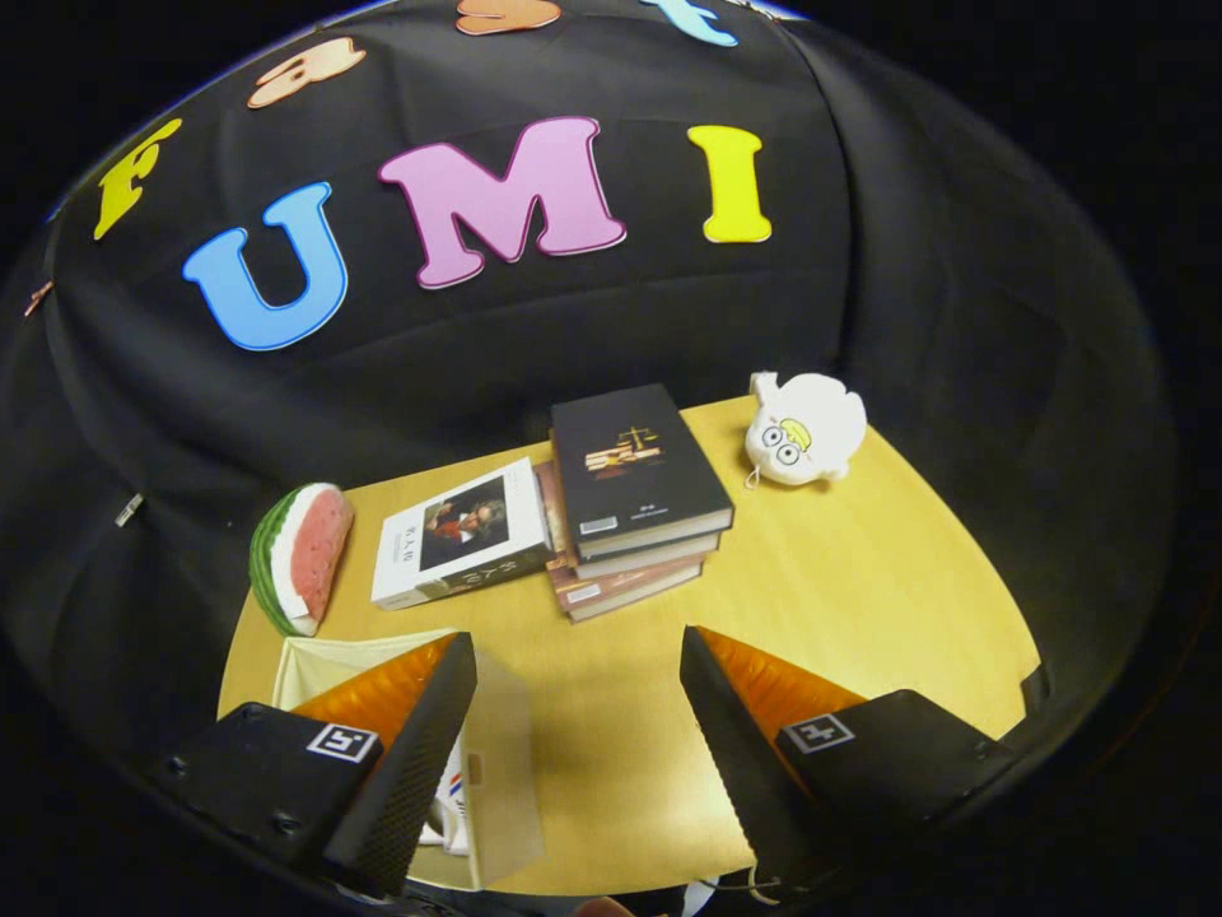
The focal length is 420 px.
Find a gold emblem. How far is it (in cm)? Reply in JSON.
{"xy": [625, 456], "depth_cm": 48.3}
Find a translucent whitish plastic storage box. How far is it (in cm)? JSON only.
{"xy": [502, 752], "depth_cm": 27.6}
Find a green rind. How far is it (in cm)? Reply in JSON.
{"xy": [261, 555], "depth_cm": 46.9}
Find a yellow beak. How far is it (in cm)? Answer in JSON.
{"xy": [802, 431], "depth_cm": 49.1}
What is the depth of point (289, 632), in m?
0.460
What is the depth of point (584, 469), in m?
0.479
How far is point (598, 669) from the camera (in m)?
0.404
